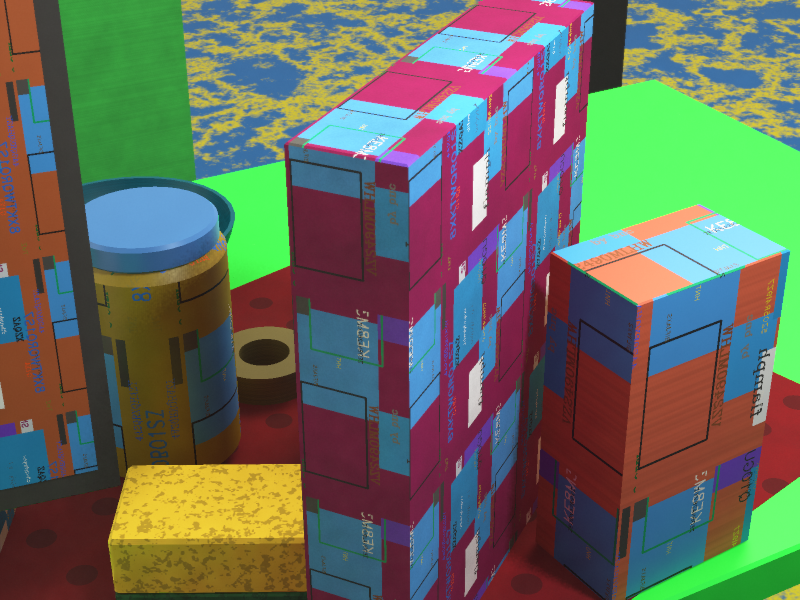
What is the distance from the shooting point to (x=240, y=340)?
35.17 inches

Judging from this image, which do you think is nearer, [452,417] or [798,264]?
[452,417]

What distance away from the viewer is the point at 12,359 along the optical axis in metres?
0.571

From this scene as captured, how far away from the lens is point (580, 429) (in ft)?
2.232

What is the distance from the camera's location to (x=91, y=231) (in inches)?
28.99

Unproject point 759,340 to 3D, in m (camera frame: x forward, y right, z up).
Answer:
(0.677, 0.173, -0.020)

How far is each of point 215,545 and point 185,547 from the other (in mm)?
15

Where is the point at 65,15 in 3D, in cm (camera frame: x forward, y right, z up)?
(199.8, -47.6, 40.5)

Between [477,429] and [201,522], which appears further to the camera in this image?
[201,522]

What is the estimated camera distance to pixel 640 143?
1214mm

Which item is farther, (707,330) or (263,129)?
(263,129)

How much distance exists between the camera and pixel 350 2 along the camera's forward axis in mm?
3546

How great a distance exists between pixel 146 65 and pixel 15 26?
161.9 centimetres

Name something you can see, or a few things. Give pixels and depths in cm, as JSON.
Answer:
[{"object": "jar", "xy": [165, 326], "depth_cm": 73.8}, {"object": "sponge", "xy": [209, 533], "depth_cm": 69.1}]

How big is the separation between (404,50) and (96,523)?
256.8cm

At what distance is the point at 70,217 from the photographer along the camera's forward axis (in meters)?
0.552

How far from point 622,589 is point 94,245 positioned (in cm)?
32.0

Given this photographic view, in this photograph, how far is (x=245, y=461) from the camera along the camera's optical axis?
2.664 feet
